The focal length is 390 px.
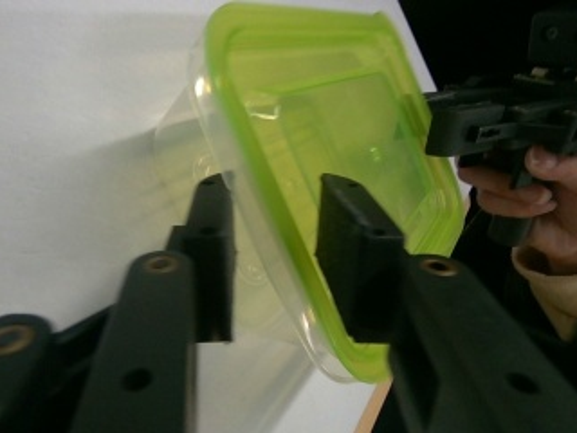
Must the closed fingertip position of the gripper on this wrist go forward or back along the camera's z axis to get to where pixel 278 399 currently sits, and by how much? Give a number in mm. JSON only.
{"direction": "forward", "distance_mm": 38}

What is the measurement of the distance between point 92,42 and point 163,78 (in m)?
0.027

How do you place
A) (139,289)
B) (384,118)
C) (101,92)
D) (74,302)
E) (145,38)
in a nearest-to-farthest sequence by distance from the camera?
(139,289) < (74,302) < (101,92) < (145,38) < (384,118)

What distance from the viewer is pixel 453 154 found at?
200mm

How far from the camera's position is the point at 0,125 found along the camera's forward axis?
0.313 ft

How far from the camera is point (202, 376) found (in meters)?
0.122

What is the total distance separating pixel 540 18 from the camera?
245mm

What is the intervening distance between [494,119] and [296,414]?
168mm

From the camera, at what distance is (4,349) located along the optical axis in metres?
0.046

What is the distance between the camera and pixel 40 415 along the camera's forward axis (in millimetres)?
45

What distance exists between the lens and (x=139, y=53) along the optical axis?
0.454 ft

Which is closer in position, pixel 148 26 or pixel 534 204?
pixel 148 26

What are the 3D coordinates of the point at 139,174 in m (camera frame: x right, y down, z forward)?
(-0.049, -0.014, 0.125)

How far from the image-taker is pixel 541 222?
26.9cm

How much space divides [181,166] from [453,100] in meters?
0.164

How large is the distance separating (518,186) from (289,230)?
191mm

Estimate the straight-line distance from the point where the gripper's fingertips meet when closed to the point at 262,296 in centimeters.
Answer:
5.5

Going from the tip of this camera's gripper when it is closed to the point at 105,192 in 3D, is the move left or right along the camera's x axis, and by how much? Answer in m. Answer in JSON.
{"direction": "left", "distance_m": 0.050}

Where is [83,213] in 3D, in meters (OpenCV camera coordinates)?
(-0.059, -0.001, 0.107)

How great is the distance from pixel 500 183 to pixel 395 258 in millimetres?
198

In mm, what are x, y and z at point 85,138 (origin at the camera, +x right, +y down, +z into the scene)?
(-62, -24, 113)

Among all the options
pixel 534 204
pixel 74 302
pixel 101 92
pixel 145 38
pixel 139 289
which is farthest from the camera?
pixel 534 204

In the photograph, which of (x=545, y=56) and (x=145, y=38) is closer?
(x=145, y=38)

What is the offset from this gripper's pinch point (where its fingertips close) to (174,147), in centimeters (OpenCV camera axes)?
(-3.5, -2.0, 2.7)

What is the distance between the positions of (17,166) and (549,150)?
232mm

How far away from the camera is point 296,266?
92 mm
